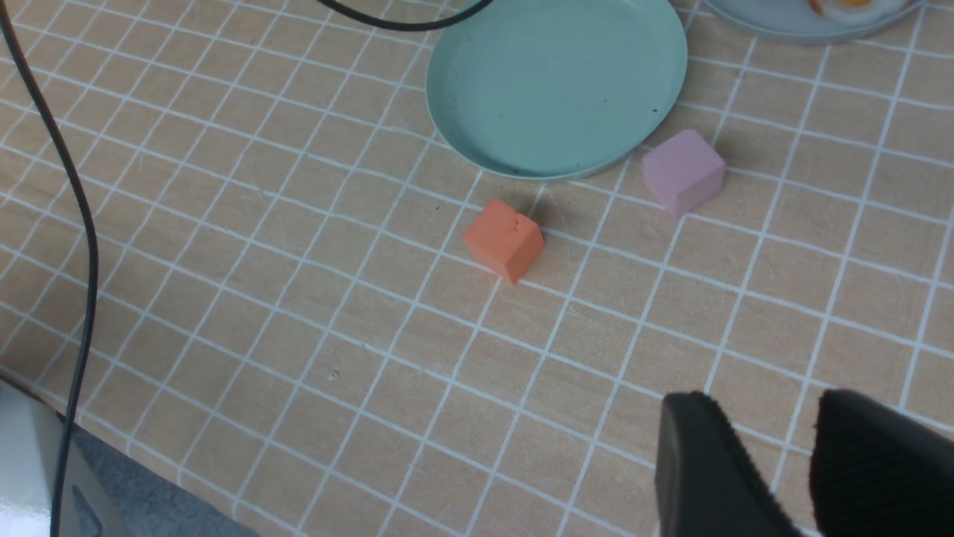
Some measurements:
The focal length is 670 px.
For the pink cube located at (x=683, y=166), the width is 44 mm.
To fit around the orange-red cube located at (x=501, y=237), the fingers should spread 47 mm.
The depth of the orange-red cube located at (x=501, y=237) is 428 mm.
